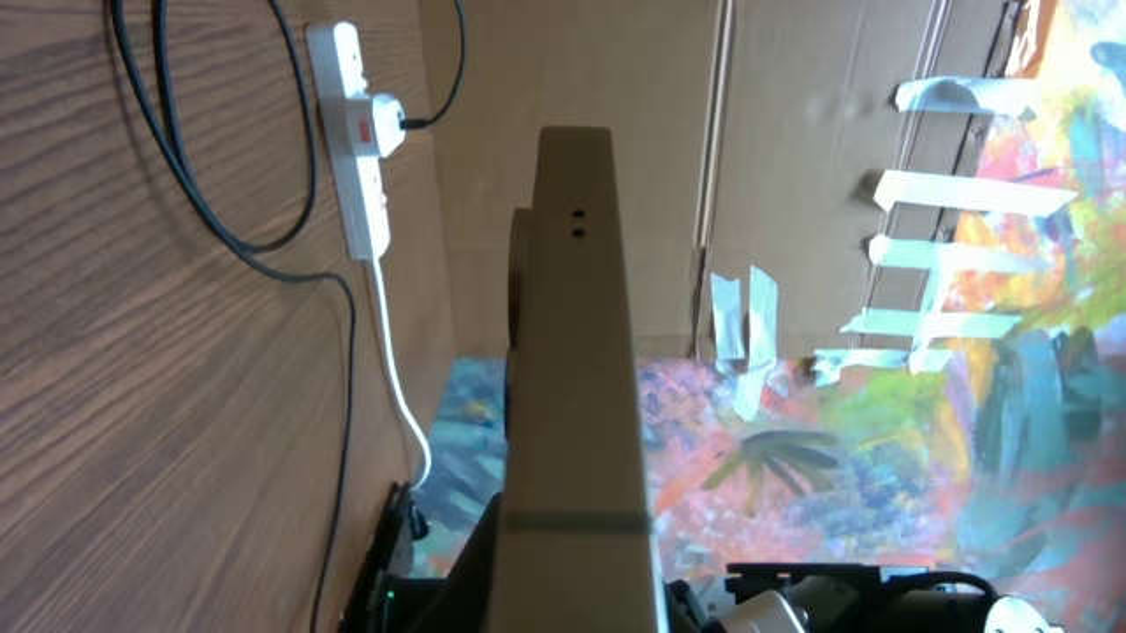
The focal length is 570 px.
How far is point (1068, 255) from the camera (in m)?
1.019
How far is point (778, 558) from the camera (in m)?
1.382
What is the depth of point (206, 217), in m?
0.323
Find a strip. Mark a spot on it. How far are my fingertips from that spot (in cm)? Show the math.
Where the fingertips would meet: at (558, 519), depth ≈ 9.5 cm
Strip: at (933, 190), depth ≈ 96.0 cm
Ahead = object depth - fingertip depth = 96.0 - 9.5 = 86.5 cm
Right of the fingertips ≈ 62.6 cm
Down from the fingertips ≈ -24.9 cm
Total distance = sqrt(ahead^2 + right^2 + down^2) = sqrt(86.5^2 + 62.6^2 + (-24.9)^2) = 109.6 cm
